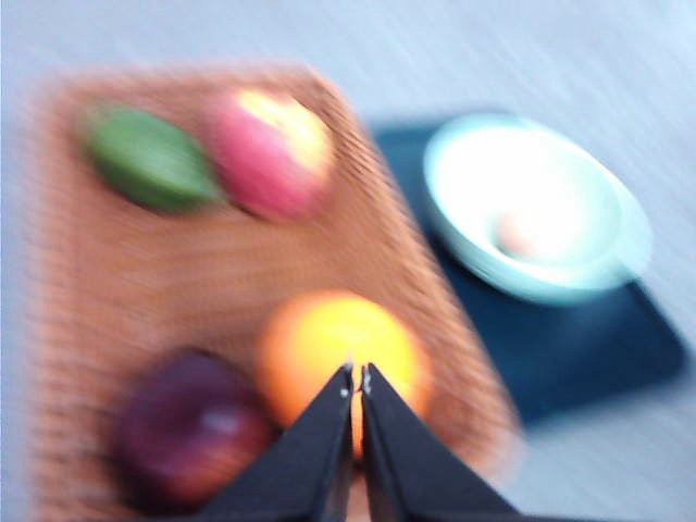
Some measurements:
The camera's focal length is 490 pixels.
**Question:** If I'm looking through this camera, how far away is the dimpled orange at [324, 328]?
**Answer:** 23.3 centimeters

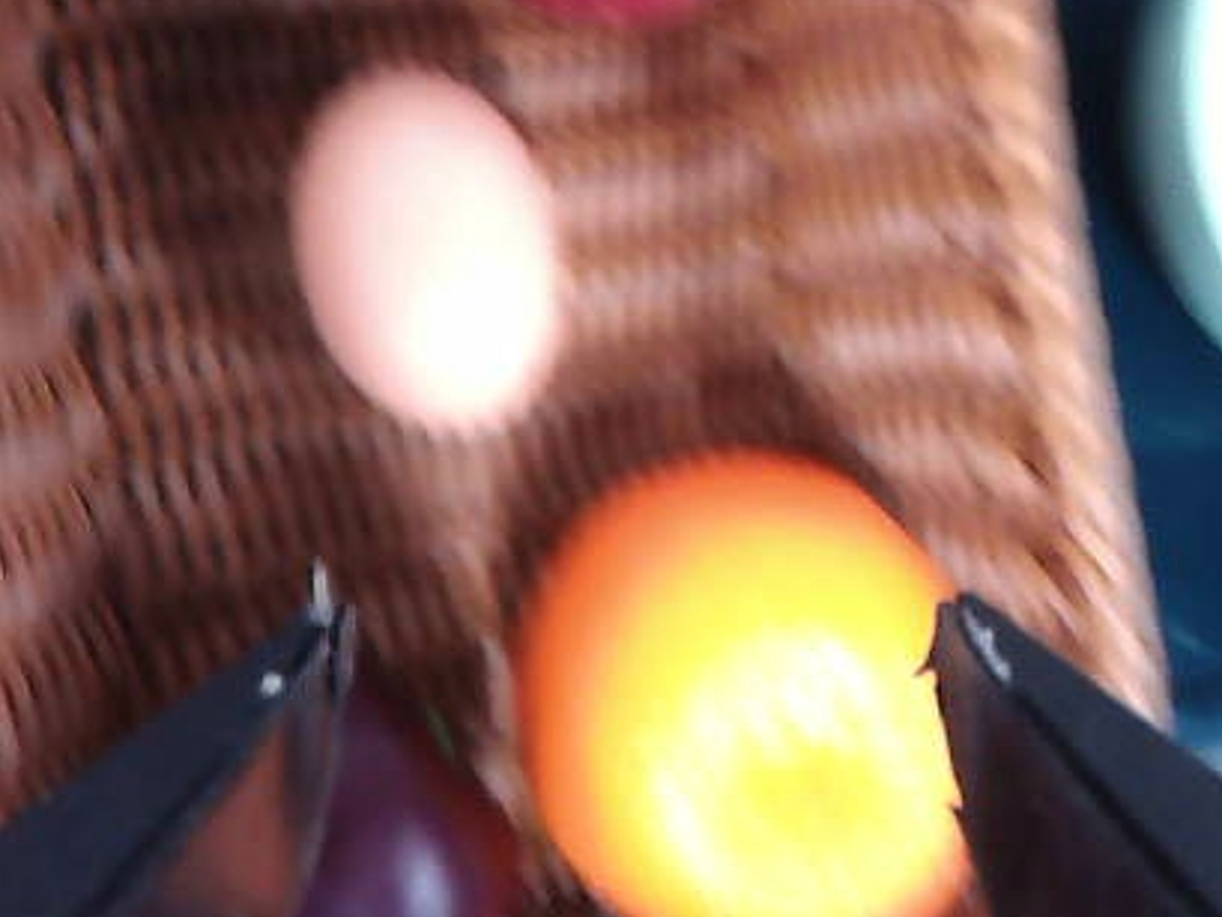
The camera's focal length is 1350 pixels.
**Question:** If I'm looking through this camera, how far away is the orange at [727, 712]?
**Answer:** 20.4 centimeters

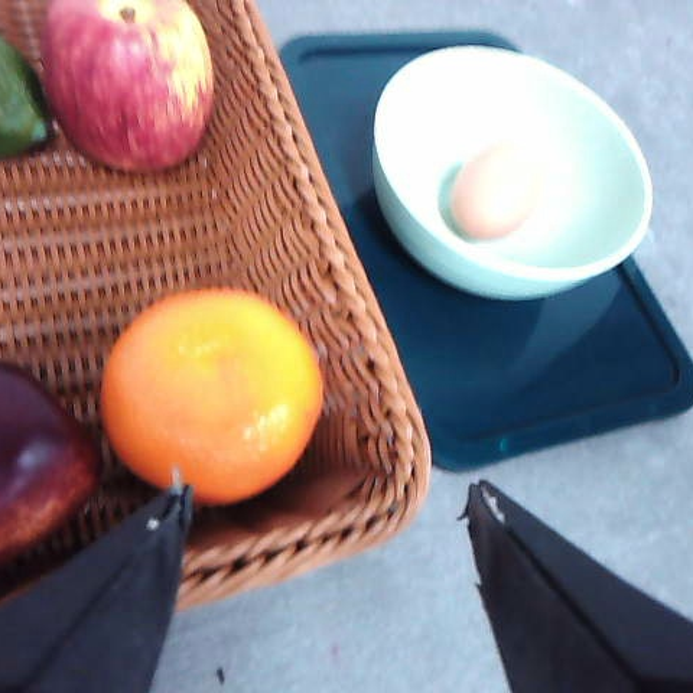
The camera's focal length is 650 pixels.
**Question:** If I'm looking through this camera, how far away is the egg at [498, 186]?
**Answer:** 35.7 centimeters

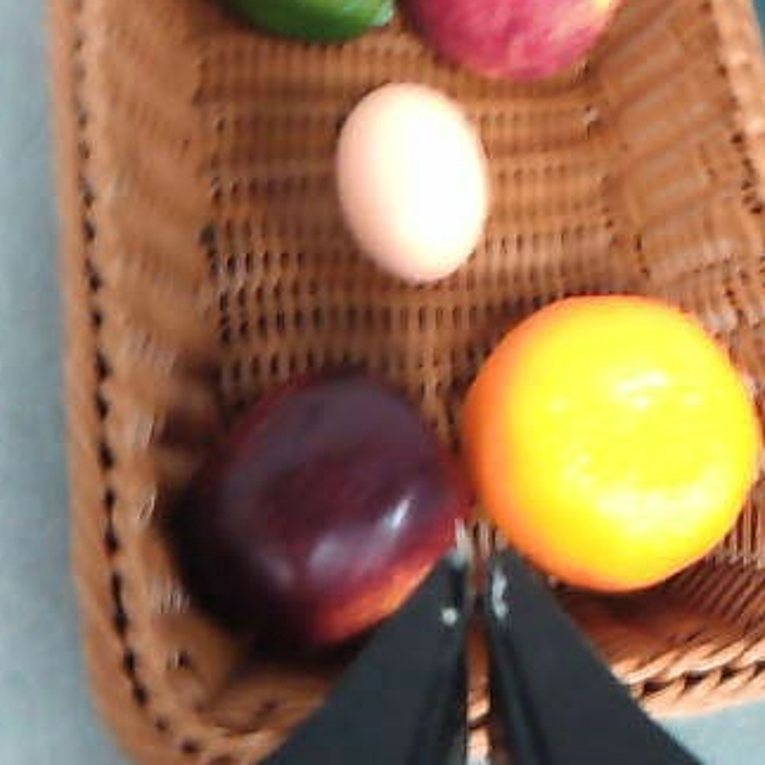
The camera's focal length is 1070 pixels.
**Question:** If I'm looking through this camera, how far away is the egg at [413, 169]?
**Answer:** 29.6 centimeters

